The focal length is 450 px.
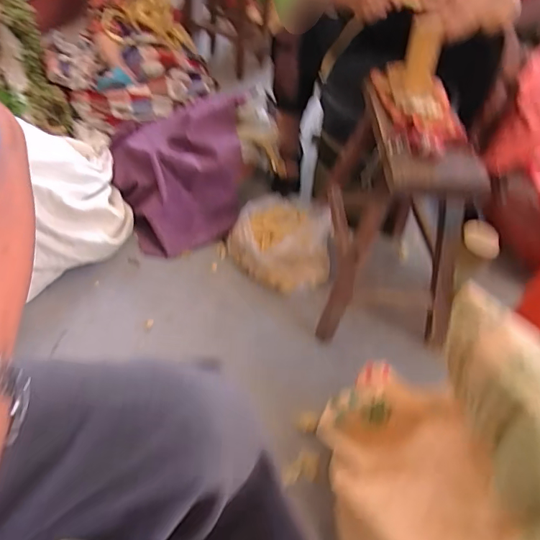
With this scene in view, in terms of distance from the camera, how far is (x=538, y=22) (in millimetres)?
2203

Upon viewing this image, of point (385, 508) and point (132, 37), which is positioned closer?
point (385, 508)

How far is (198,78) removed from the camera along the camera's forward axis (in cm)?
168.3

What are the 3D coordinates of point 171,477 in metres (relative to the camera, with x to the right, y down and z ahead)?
(-0.075, 0.151, 0.348)

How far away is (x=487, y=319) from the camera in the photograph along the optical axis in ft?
1.909

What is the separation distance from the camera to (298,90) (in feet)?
4.149

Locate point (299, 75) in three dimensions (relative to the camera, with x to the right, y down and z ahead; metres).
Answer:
(0.080, -0.542, 1.220)

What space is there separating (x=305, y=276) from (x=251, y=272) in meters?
0.130

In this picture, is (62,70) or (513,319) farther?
(62,70)

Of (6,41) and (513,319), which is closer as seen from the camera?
(513,319)

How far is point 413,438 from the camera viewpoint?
75.9 cm

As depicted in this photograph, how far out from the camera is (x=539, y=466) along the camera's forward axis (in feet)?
1.747

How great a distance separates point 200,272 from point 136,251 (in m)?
0.176

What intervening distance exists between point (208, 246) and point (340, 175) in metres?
0.371

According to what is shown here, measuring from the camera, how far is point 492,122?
116.9cm

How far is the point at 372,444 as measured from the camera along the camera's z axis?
0.742 meters

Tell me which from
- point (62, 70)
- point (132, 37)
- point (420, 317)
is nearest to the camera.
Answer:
point (420, 317)

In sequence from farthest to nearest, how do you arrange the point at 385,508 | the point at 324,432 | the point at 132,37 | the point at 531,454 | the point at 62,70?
the point at 132,37, the point at 62,70, the point at 324,432, the point at 385,508, the point at 531,454

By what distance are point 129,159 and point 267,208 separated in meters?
0.411

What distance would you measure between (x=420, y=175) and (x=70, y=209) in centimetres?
70.6

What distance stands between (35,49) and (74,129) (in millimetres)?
306

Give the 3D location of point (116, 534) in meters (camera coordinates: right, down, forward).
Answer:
(-0.124, 0.208, 0.377)

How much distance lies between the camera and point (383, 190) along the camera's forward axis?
757 mm
